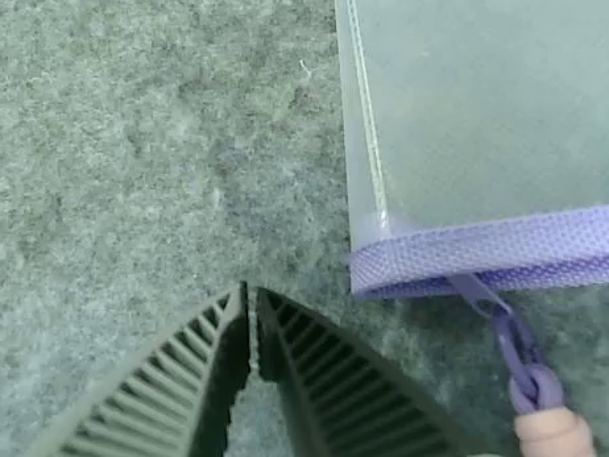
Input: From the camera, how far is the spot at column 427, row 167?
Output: The depth is 16.1 cm.
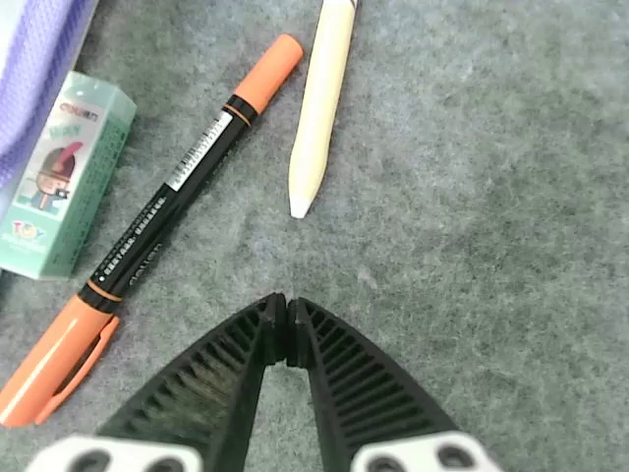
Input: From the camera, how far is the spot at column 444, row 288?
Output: The depth is 14.2 cm.
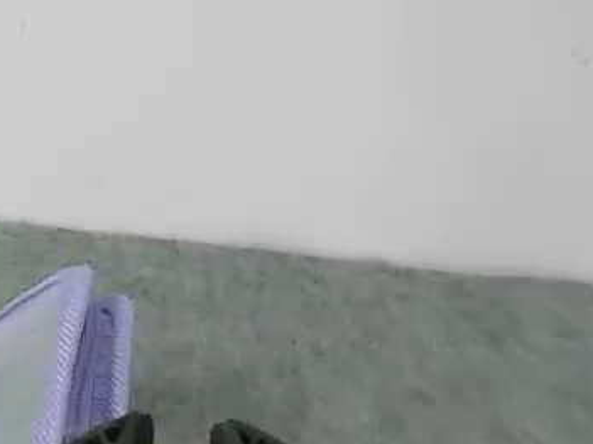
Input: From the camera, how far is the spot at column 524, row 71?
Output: The depth is 37.0 cm.
